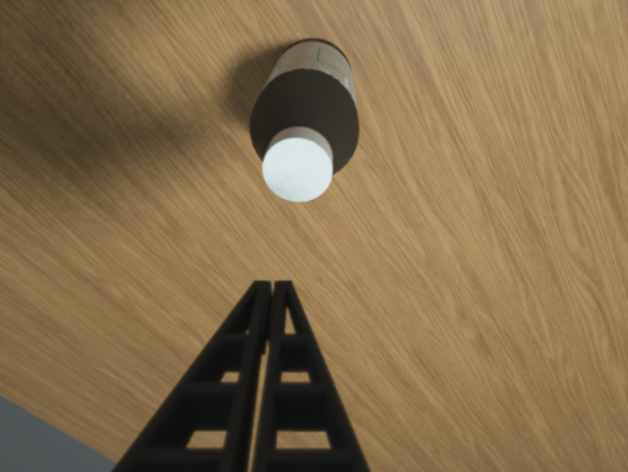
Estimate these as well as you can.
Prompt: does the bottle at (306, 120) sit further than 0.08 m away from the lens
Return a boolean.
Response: True

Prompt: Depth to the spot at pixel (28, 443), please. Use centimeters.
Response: 212.9 cm.

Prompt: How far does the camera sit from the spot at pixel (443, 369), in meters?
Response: 0.475 m.

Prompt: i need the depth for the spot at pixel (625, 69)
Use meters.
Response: 0.282 m.

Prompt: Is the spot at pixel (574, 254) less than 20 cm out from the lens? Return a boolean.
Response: False

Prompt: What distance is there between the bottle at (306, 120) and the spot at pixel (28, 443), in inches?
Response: 106.2 in.

